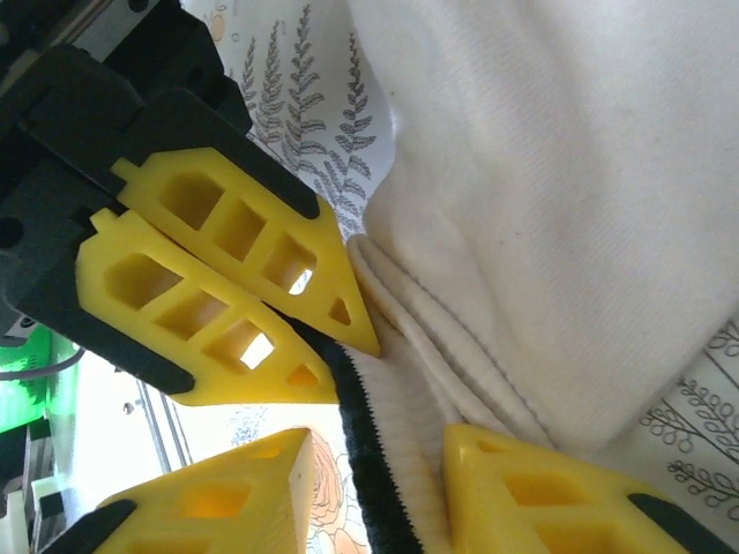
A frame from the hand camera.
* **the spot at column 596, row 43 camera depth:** 0.085 meters
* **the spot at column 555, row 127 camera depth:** 0.089 meters
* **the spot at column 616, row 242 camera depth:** 0.083 meters
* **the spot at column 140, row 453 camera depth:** 0.334 meters
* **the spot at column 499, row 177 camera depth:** 0.092 meters
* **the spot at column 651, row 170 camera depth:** 0.080 meters
